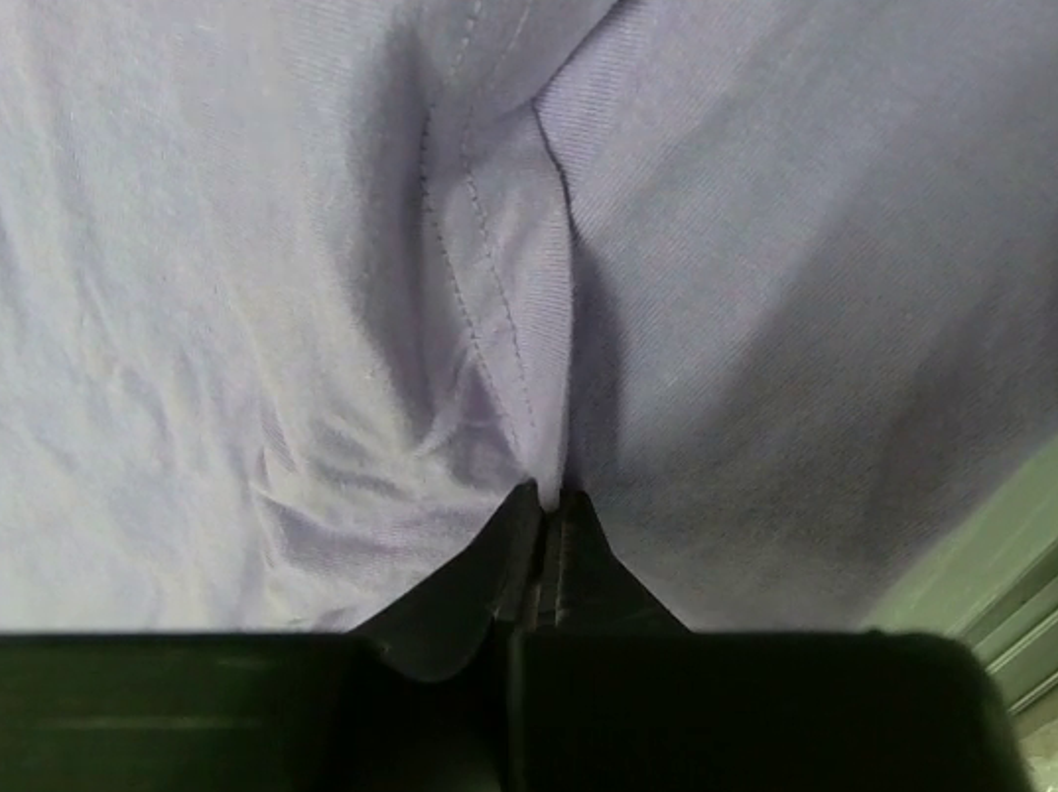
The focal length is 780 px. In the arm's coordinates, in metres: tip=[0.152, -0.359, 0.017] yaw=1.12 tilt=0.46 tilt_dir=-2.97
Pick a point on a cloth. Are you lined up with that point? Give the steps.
Cloth: pixel (757, 239)
Going straight down, the gripper lands at: (553, 500)
Offset right in the picture ~ 0.034 m
Offset up in the picture ~ 0.055 m
Picture right, in the arm's axes = (cos(yaw), sin(yaw)) = (cos(1.12), sin(1.12)) = (0.436, 0.900)
Picture up, in the arm's axes = (-sin(yaw), cos(yaw)) = (-0.900, 0.436)
Move = offset right * picture right + offset up * picture up = 0.034 * (0.436, 0.900) + 0.055 * (-0.900, 0.436) = (-0.035, 0.055) m
Goal = tip + move = (0.152, -0.359) + (-0.035, 0.055) = (0.117, -0.304) m
Length of the move = sqrt((-0.035)**2 + 0.055**2) = 0.065 m
Lined up (within 0.02 m)? 0.065 >= 0.02, so no
